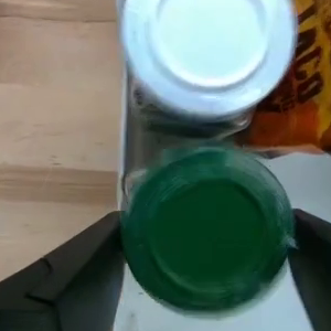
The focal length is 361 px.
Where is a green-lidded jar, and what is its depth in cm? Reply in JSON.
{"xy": [206, 229], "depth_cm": 9.0}
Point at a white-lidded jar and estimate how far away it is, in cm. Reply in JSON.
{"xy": [206, 33], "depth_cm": 9.0}
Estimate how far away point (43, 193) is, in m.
0.198
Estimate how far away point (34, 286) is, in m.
0.063
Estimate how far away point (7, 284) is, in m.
0.064
